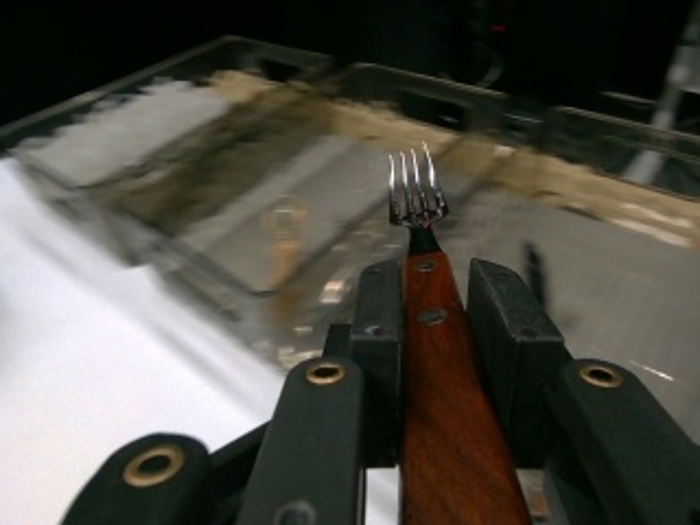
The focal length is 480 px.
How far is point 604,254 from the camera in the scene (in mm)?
330

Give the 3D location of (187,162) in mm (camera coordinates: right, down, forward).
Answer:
(-124, -76, 374)

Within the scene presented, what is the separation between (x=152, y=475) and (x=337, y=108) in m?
0.43

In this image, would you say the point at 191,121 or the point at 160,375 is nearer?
the point at 160,375

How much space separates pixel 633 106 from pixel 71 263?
1.68 meters

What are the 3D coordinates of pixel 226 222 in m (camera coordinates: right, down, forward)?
(-0.102, -0.034, 0.404)

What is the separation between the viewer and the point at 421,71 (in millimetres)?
1442

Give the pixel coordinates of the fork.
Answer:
(418,197)

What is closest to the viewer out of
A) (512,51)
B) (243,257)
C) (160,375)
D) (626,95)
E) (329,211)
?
(160,375)

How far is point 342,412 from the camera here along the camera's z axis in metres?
0.06

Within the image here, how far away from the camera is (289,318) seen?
260 millimetres

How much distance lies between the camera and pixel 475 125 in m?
0.40

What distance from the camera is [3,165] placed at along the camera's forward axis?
21.39 inches

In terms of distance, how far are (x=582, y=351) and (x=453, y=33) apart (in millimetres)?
1602

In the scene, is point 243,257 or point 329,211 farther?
point 329,211

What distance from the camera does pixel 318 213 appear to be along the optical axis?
0.41 m

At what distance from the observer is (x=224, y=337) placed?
0.32 m

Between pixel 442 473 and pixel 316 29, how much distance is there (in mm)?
1627
